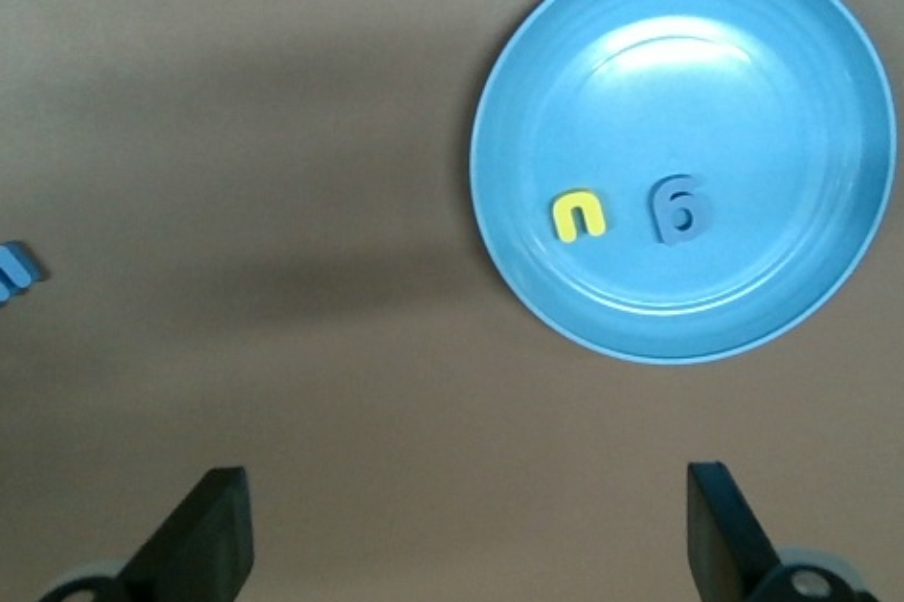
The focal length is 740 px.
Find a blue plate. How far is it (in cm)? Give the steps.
Location: (745, 85)
Edge pixels: (470, 153), (895, 153)
Apparent size = 895 - 470 = 425 px
Real size ≈ 19.7 cm
Depth = focal length * real size / apparent size = 740 * 19.7 / 425 = 34.3 cm
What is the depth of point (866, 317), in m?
0.390
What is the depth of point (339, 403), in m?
0.393
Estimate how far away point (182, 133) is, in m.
0.355
